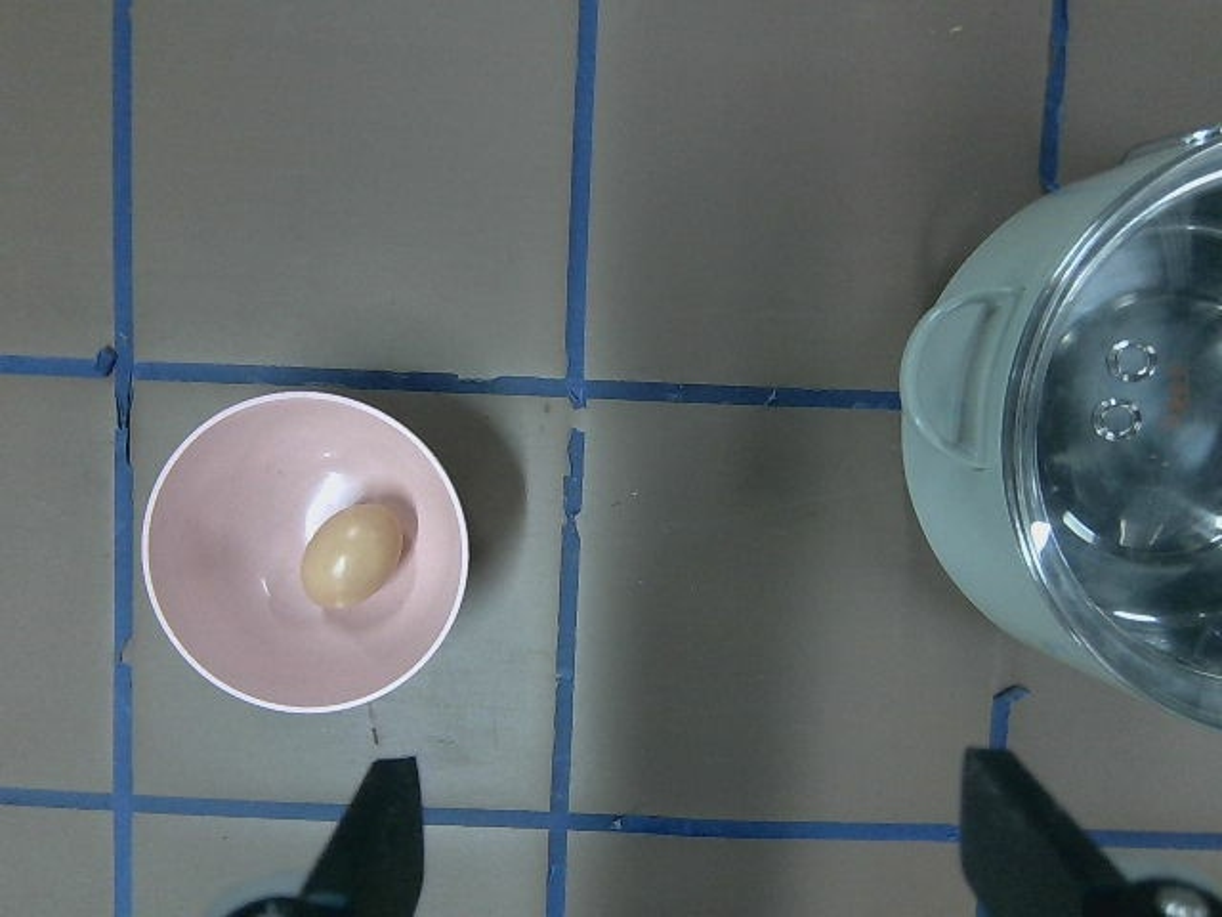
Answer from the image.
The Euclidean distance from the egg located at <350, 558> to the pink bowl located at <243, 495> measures 6.9 cm.
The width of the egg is 5.7 cm.
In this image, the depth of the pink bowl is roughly 45.3 cm.
